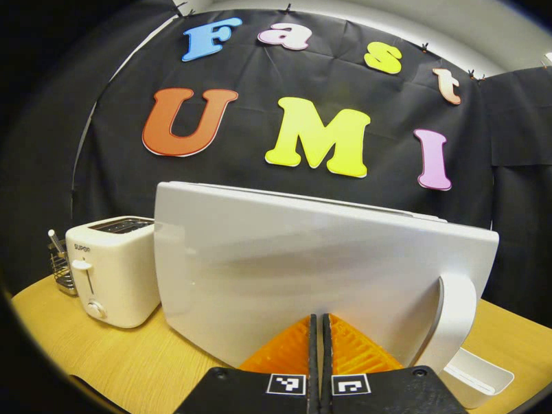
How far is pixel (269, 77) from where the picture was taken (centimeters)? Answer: About 66.9 cm
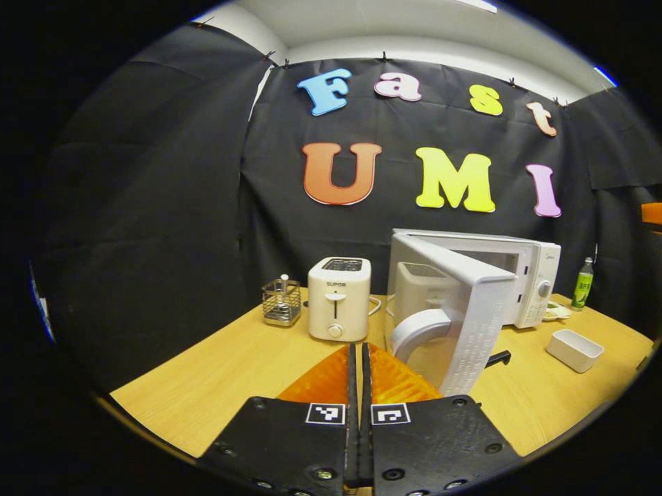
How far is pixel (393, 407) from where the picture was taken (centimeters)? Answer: About 6.2 cm
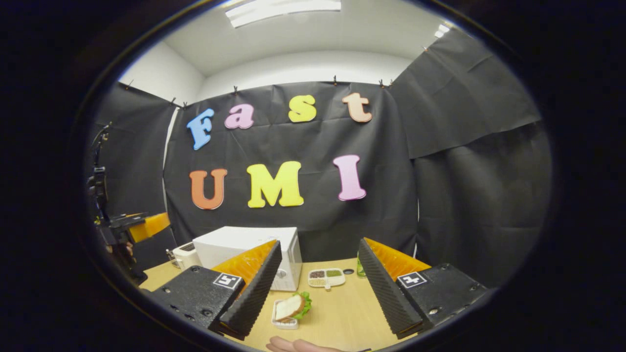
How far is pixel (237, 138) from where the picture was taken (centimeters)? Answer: About 95.4 cm
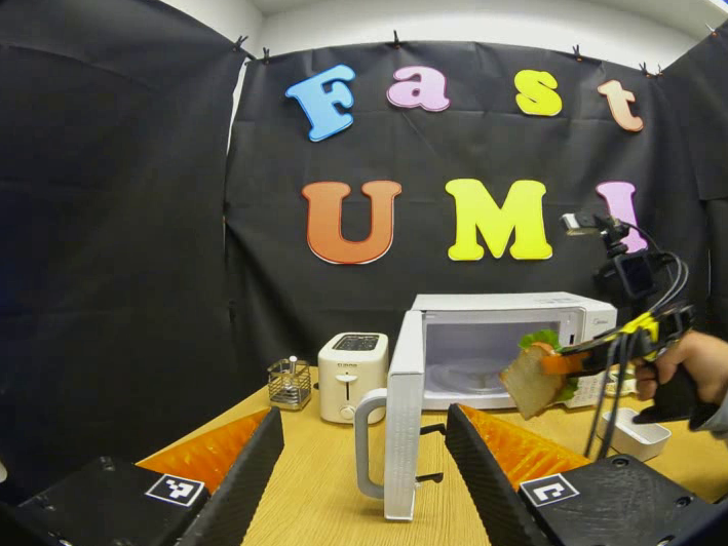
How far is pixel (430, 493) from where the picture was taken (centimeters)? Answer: About 31.9 cm
